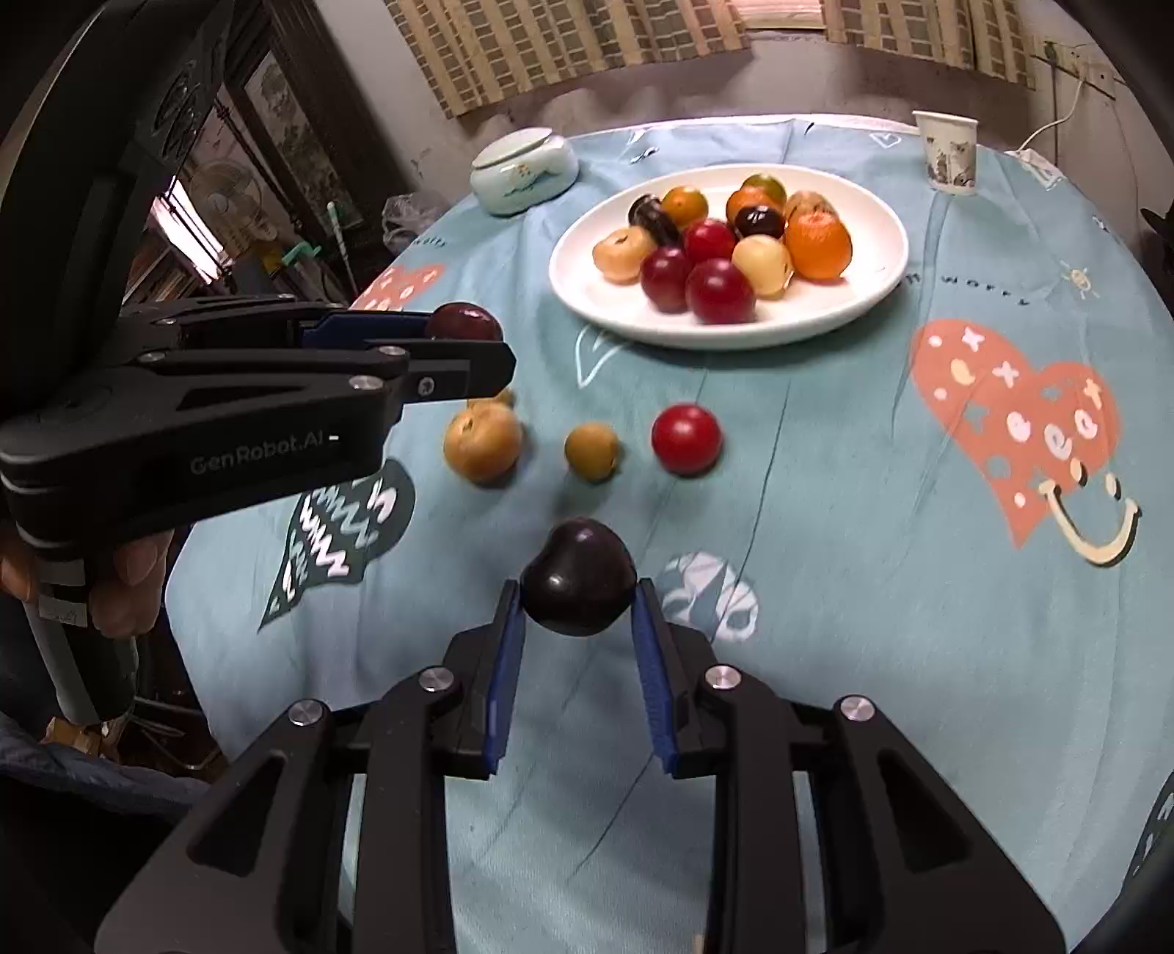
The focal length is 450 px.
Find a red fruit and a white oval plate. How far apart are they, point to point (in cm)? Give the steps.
Red fruit: pixel (687, 435), depth ≈ 19.0 cm
White oval plate: pixel (572, 256), depth ≈ 31.1 cm
Difference across the image ≈ 15.8 cm
Depth difference = 31.1 - 19.0 = 12.1 cm
Distance = √(difference across the image² + depth difference²) = √(15.8² + 12.1²) = 19.9 cm
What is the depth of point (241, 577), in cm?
28.5
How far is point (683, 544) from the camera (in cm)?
18.8
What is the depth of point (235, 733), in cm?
19.9
